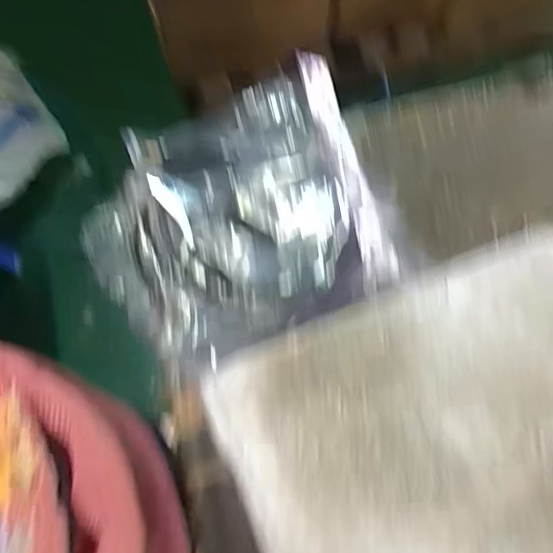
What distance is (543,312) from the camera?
0.47 meters

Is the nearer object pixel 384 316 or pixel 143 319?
pixel 384 316

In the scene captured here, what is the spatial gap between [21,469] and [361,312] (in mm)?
331

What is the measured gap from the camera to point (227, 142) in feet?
1.95

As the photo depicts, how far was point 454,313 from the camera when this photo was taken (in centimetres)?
49.3

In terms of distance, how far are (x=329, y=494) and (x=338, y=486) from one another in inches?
0.41

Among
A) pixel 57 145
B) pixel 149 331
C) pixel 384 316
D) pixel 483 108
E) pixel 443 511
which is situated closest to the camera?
pixel 443 511

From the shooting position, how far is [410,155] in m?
0.83

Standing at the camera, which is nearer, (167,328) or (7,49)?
(167,328)

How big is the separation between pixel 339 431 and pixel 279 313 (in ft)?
0.45

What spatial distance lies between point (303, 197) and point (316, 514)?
0.32 meters

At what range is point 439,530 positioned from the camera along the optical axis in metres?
0.43

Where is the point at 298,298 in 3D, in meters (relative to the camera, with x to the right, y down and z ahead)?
(0.024, 0.024, 0.531)

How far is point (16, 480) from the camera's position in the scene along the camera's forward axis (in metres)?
0.26

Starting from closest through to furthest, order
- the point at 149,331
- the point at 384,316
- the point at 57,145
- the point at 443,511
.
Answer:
1. the point at 443,511
2. the point at 384,316
3. the point at 149,331
4. the point at 57,145

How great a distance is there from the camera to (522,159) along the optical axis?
846 millimetres

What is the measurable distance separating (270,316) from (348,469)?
16.7 cm

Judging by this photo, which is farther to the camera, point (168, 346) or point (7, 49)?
point (7, 49)

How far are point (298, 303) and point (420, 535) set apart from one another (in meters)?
0.24

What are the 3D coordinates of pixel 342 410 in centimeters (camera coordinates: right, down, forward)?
(6.1, 12.2, 46.2)

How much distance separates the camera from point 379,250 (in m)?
0.52

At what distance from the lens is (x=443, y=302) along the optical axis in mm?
495

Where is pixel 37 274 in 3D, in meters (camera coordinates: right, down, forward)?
(-0.672, -0.005, 1.412)
